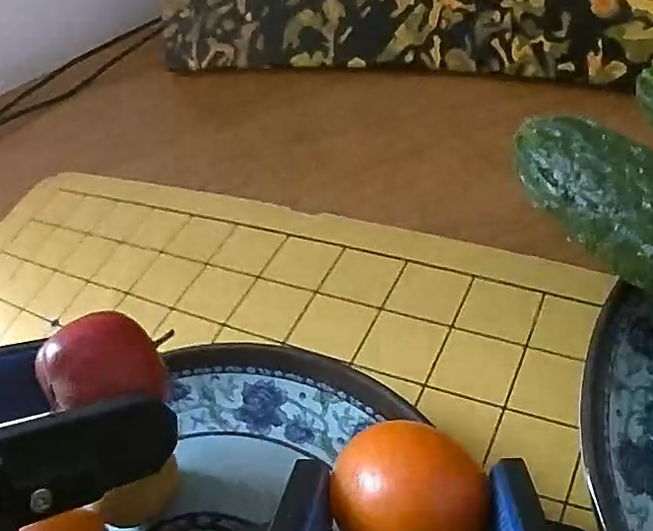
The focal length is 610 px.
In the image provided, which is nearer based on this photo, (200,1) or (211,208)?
(211,208)

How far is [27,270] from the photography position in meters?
0.247

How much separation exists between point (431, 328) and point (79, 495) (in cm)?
11.4

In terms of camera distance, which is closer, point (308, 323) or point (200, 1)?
point (308, 323)

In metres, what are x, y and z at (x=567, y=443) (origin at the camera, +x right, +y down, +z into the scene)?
(0.063, 0.046, 0.145)

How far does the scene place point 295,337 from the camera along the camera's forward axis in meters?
0.189

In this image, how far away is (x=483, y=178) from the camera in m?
0.232

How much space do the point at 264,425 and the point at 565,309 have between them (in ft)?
0.317

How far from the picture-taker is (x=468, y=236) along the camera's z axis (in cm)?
20.9

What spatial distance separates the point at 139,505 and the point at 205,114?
226 mm

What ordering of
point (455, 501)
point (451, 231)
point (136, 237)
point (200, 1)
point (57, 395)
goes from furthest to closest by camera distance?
point (200, 1) > point (136, 237) > point (451, 231) > point (57, 395) > point (455, 501)

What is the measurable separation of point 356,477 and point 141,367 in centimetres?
5.4

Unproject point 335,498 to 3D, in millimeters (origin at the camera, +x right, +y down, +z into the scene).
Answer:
(1, 45, 112)

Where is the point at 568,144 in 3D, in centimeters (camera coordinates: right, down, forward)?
(6.3, -3.3, 15.0)

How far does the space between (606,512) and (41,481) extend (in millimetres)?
114

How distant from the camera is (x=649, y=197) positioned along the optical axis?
0.133 m

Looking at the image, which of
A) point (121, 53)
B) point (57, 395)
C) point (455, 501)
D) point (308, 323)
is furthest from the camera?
point (121, 53)

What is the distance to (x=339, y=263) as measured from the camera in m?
0.209

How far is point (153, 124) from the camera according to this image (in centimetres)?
31.9

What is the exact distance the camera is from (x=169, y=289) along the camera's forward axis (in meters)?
0.217

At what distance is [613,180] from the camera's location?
139mm

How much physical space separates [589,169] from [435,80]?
16.8 centimetres

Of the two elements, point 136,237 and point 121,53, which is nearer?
point 136,237
